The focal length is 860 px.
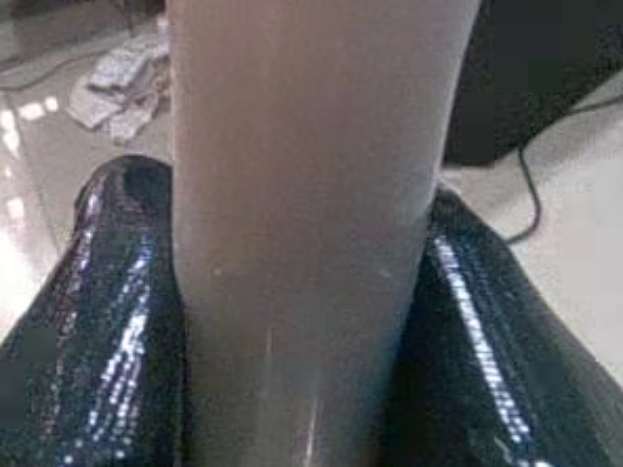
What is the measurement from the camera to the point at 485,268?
7.5 centimetres

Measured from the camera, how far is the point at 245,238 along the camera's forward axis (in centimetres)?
6.2

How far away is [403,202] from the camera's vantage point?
64 millimetres

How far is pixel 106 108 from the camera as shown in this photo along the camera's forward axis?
150.8cm

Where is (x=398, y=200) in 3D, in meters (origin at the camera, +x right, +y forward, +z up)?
(0.006, 0.064, 0.002)

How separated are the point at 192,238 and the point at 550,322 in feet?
0.10

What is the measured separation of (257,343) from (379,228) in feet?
0.04

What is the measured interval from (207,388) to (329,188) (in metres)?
0.02

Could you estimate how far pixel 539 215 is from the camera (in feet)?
3.80

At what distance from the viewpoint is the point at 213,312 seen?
0.221 ft

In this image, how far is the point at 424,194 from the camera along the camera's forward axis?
66 mm

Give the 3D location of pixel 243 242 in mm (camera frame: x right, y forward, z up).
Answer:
(-5, 63, -1)

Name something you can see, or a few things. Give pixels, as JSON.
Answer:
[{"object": "broom handle", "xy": [329, 43]}]

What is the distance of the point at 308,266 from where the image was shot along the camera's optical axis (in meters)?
0.06
